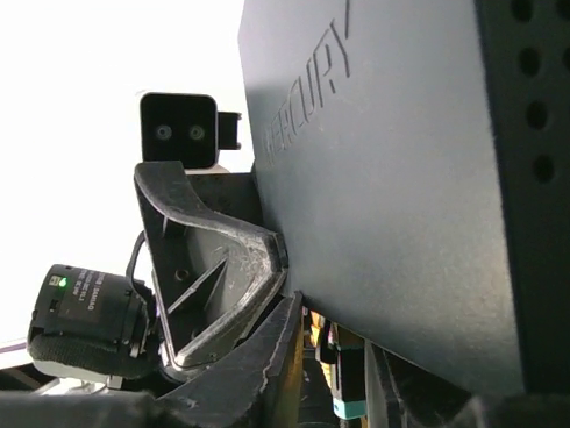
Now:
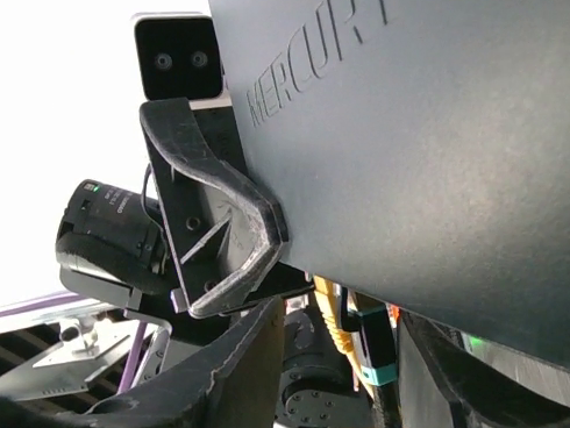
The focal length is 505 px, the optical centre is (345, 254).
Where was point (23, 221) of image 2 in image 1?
[30, 259]
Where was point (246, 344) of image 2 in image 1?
on the gripper
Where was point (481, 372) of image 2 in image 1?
on the gripper
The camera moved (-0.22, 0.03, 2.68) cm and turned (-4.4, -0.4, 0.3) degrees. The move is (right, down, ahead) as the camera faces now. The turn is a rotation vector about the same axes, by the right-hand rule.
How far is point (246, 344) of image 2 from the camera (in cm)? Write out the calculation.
Match in image 1: it moves with the camera, so can't triangulate
Depth ≈ 10.5 cm
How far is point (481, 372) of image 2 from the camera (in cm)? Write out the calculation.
Match in image 1: it moves with the camera, so can't triangulate
Depth ≈ 9.0 cm
